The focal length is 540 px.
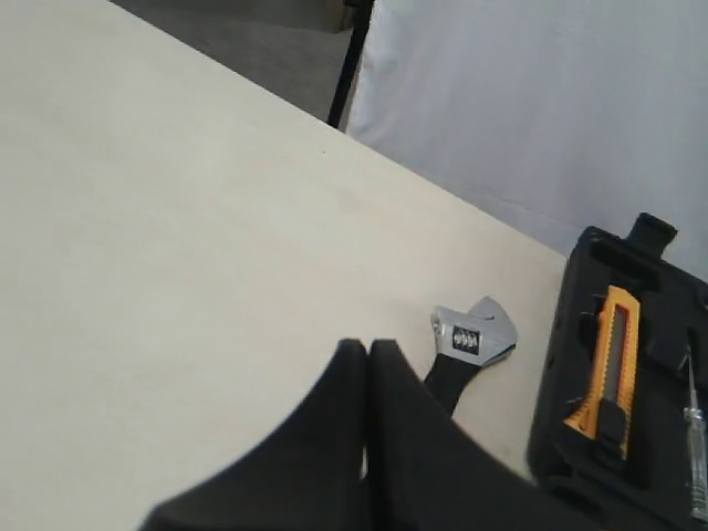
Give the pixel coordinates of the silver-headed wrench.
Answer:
(475, 335)

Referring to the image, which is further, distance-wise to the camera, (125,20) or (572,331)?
(125,20)

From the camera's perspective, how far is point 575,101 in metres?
0.773

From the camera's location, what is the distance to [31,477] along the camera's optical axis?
201mm

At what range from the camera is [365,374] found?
0.321ft

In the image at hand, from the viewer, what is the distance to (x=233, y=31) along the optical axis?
2.096m

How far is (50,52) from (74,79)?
0.043 meters

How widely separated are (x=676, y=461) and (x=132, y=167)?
34.5 centimetres

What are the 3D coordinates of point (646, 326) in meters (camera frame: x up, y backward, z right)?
(-0.053, -0.347, 0.185)

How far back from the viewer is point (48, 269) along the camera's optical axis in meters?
0.273

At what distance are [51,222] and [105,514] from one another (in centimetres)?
16.4

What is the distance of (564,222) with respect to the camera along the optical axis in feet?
2.786

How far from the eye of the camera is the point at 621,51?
0.725 meters

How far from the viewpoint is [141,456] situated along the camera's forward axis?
0.219 m

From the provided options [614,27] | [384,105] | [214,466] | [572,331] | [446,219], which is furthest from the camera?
[384,105]

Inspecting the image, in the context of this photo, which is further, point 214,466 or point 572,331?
point 572,331

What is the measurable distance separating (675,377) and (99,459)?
31.2 centimetres

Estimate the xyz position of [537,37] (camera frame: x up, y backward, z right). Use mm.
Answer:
(285, -760, 254)
